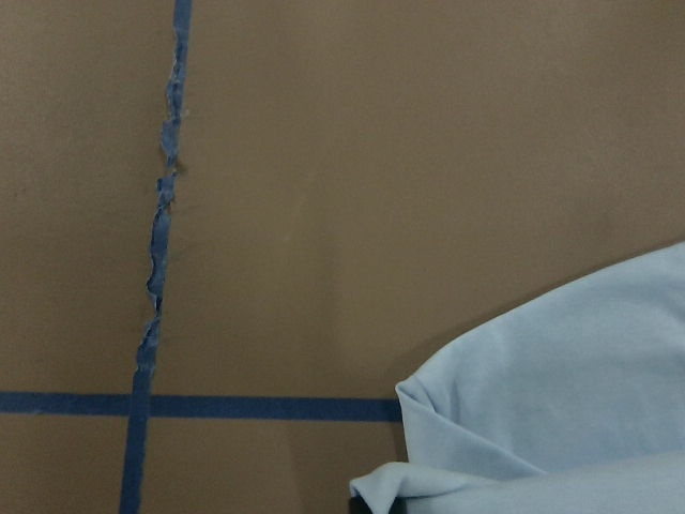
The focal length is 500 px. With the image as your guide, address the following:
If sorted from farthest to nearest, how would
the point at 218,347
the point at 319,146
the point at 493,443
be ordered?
1. the point at 319,146
2. the point at 218,347
3. the point at 493,443

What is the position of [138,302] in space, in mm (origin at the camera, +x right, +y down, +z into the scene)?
(-101, 21, 246)

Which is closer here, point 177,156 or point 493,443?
point 493,443

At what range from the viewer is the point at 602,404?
224 mm

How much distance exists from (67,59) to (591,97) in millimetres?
288

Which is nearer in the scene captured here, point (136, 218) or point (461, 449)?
point (461, 449)

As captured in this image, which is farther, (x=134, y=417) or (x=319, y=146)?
(x=319, y=146)

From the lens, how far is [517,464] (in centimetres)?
21.9

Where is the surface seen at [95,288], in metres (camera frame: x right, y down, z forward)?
(-0.124, 0.014, 0.249)

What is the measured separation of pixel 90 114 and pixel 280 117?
0.105 m

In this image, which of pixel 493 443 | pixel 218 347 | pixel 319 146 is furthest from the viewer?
pixel 319 146

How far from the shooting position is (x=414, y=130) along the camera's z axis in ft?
0.861

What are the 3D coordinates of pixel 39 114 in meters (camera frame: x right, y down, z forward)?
(-0.167, -0.080, 0.272)

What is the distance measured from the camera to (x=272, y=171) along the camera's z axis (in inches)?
10.24

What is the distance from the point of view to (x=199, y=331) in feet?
0.795

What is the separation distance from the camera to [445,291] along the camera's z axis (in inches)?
9.55

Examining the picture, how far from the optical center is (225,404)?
0.767ft

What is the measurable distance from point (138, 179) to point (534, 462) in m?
0.236

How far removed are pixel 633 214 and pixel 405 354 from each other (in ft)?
0.439

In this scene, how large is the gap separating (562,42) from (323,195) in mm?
156

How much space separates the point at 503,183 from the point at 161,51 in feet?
0.660

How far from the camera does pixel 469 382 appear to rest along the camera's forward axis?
8.98 inches

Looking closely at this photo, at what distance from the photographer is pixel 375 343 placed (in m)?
0.238
